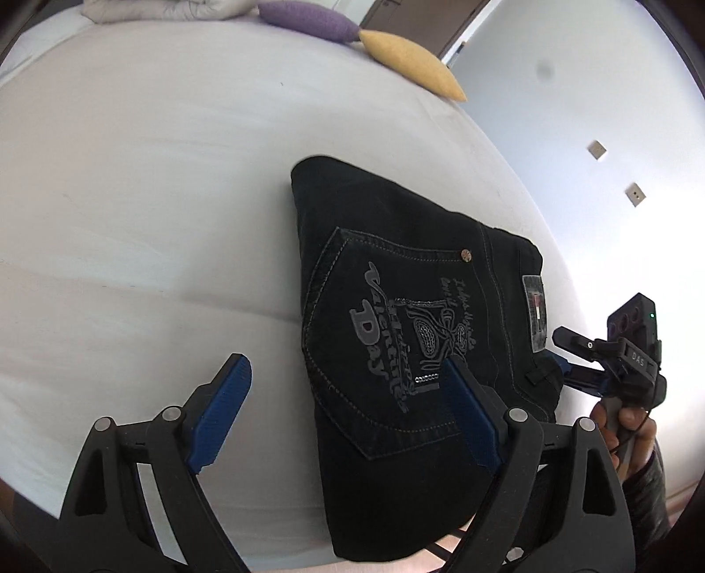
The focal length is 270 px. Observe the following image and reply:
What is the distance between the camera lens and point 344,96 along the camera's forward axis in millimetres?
415

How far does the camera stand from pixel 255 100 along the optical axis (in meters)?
0.29

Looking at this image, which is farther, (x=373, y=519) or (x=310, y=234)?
(x=310, y=234)

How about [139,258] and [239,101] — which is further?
[239,101]

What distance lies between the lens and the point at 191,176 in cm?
19.7

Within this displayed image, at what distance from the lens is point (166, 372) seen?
5.07 inches

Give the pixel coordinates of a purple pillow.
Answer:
[309, 19]

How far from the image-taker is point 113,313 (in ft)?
0.41

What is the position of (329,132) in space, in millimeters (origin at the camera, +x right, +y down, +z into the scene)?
(-19, -202, 318)

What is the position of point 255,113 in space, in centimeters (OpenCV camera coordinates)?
(-11.0, -21.5, 27.8)

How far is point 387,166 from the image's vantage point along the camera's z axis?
1.092 feet

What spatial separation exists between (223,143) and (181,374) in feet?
0.73

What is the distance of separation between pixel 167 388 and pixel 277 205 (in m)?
0.17

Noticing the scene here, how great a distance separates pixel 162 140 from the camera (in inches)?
7.87

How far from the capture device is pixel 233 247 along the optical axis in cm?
18.7

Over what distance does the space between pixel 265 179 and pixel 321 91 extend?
29.1cm

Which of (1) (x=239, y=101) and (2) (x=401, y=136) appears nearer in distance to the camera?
(1) (x=239, y=101)

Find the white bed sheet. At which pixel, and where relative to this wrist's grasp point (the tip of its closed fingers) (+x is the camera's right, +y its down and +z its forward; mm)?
[132,199], offset (-170, -105, 32)

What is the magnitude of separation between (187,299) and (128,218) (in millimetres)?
87

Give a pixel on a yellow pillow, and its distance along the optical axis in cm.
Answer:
(414, 61), 67.0 cm
